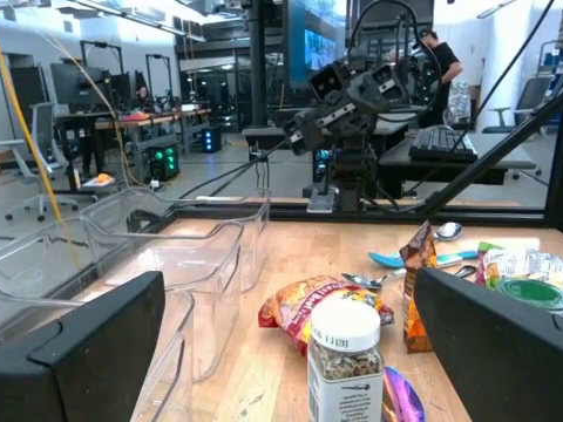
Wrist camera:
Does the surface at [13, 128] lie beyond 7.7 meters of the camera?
No

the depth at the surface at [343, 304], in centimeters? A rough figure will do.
Approx. 27 centimeters

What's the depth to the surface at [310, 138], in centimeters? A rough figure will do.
Approx. 58 centimeters

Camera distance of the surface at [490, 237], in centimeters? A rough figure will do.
Approx. 68 centimeters

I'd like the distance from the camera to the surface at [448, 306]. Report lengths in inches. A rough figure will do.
Approx. 4 inches

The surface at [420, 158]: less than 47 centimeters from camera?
No

